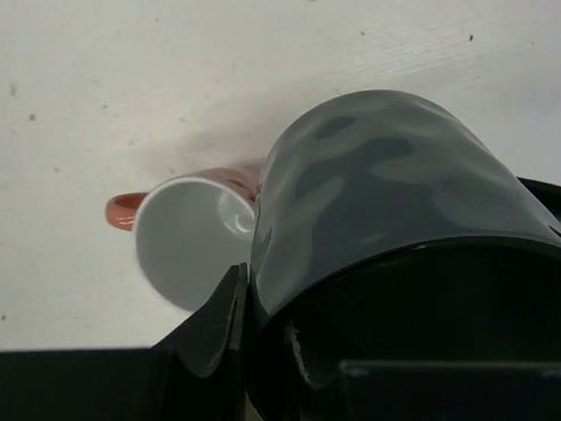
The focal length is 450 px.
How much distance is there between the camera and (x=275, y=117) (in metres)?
0.32

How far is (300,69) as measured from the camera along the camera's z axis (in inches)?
12.16

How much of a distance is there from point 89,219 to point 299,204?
1.011 ft

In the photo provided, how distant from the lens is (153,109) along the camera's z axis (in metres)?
0.34

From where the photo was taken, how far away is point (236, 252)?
34.1 centimetres

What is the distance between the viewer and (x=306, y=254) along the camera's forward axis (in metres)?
0.10

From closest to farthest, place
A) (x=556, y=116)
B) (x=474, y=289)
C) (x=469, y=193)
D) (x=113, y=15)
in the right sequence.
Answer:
(x=469, y=193), (x=474, y=289), (x=556, y=116), (x=113, y=15)

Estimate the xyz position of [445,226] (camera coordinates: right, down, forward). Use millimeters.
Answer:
(35, 3, 95)

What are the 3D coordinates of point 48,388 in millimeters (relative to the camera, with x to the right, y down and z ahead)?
(-17, 13, 32)

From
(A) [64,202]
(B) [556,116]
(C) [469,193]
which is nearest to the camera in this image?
(C) [469,193]

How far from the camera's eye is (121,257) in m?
0.38

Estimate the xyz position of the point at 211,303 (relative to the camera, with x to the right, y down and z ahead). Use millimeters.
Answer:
(-17, 23, 110)

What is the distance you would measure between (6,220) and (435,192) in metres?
0.41

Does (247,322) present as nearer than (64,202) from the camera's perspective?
Yes

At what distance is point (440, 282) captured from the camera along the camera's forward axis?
0.14 m

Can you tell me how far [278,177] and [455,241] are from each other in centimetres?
6.2

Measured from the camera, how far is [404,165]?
115 millimetres

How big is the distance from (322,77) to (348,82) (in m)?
0.02

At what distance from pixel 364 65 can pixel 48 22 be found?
24.5cm

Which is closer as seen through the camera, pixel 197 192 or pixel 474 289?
pixel 474 289

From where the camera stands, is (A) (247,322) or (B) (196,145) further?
(B) (196,145)

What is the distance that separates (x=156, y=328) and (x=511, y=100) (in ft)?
1.05

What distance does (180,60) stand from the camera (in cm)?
32.5
